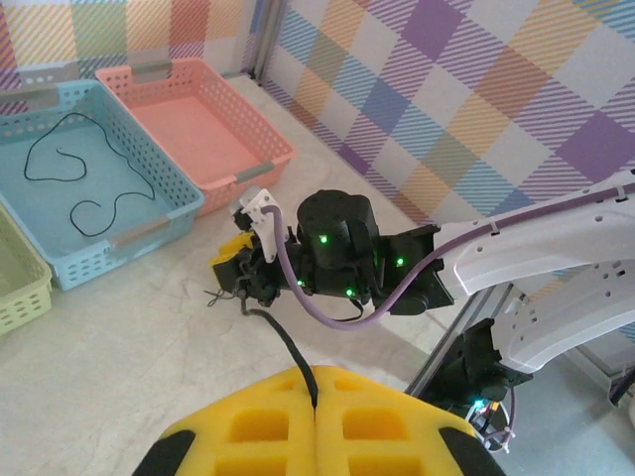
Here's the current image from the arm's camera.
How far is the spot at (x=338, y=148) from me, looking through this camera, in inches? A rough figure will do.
around 37 inches
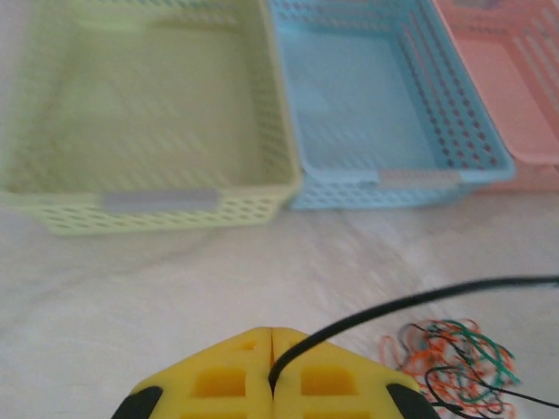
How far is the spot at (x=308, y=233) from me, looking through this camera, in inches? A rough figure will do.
around 14 inches
